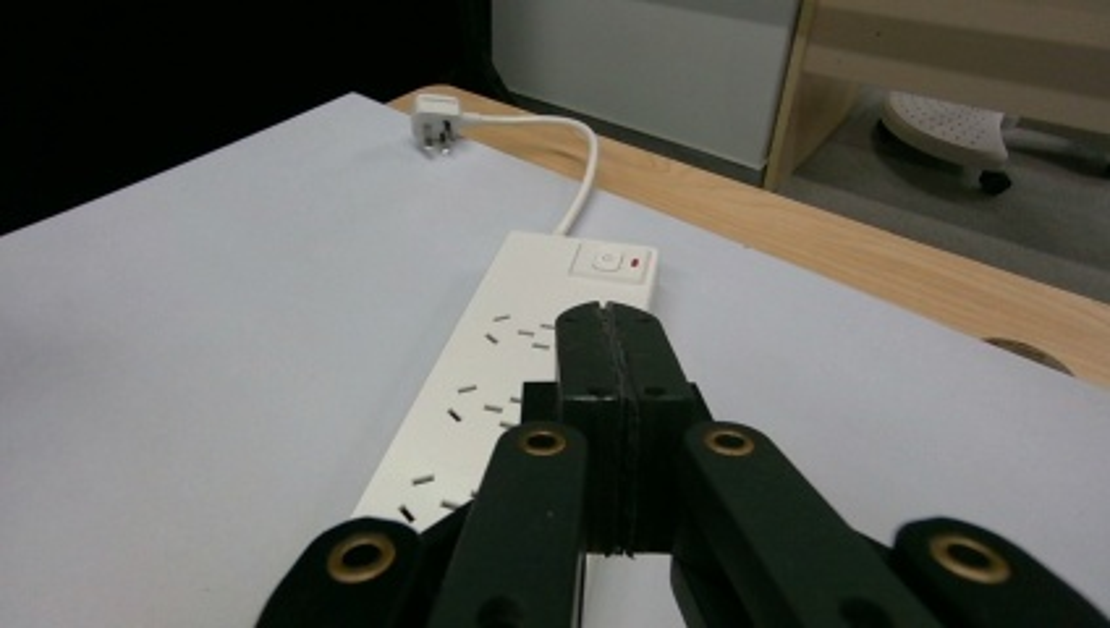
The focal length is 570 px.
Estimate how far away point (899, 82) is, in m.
1.160
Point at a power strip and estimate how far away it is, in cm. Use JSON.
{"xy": [553, 273], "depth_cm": 29.1}
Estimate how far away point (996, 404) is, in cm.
24.8
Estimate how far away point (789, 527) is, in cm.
5.6
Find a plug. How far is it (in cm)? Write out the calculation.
Pixel: (438, 111)
Opposite edges: (431, 150), (440, 94)
Apparent span = √((440 − 431)² + (150 − 94)²) = 57 px
Real span ≈ 4.4 cm
Distance from the camera = focal length × real span / apparent span = 570 × 4.4 / 57 = 44.0 cm
